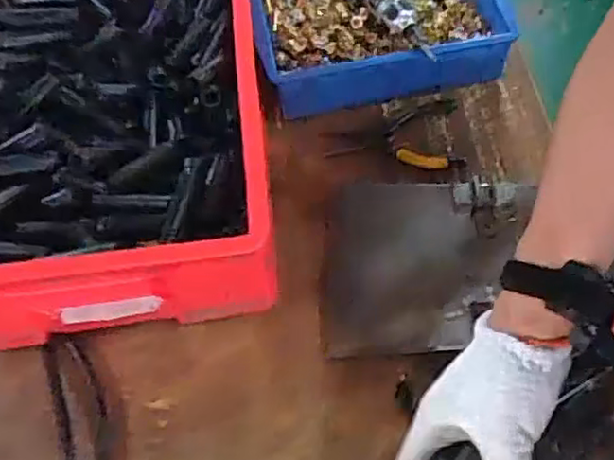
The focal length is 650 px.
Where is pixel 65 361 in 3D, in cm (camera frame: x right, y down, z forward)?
(-21.2, 11.3, 64.3)

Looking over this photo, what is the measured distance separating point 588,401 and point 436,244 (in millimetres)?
198

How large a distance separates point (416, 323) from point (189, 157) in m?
0.262

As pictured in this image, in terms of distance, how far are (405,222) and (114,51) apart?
13.64 inches

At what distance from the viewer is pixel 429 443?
0.453 meters

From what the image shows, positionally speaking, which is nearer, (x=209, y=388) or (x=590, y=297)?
(x=590, y=297)

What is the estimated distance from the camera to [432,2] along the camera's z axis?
80.3 cm

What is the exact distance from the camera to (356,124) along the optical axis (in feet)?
2.435

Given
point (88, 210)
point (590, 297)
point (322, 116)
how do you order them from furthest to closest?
point (322, 116)
point (88, 210)
point (590, 297)

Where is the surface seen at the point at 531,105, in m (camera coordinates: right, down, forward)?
(0.273, -0.150, 0.743)

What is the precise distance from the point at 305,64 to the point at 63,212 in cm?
28.9

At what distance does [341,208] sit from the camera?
2.256 ft

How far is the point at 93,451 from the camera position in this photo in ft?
2.005

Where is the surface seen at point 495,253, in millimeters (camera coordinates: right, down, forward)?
(189, 22, 633)

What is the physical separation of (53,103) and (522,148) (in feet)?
1.618

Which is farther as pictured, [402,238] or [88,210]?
[402,238]

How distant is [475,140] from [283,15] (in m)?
0.267

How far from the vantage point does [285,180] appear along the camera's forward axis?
2.309 feet

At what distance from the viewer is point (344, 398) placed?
0.598 m

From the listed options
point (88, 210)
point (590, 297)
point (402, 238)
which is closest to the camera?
point (590, 297)

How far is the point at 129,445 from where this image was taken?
2.013ft

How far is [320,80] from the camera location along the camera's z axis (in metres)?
0.695

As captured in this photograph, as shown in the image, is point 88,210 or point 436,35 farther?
point 436,35
